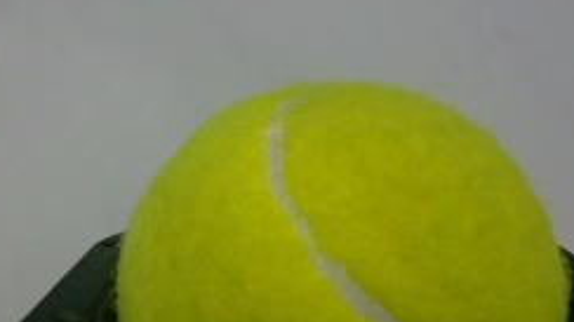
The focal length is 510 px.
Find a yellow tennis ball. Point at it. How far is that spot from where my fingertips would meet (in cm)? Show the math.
Where the fingertips would meet: at (319, 262), depth ≈ 11.2 cm
Yellow tennis ball: at (344, 280), depth ≈ 5.2 cm
Forward = object depth − fingertip depth = 5.2 − 11.2 = -6.0 cm
Right of the fingertips ≈ -0.2 cm
Down from the fingertips ≈ -0.2 cm
Straight-line distance = √(forward² + right² + down²) = √((-6.0)² + (-0.2)² + (-0.2)²) = 6.0 cm
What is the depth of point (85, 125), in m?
0.198
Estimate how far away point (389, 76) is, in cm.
21.3
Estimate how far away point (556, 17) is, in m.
0.228
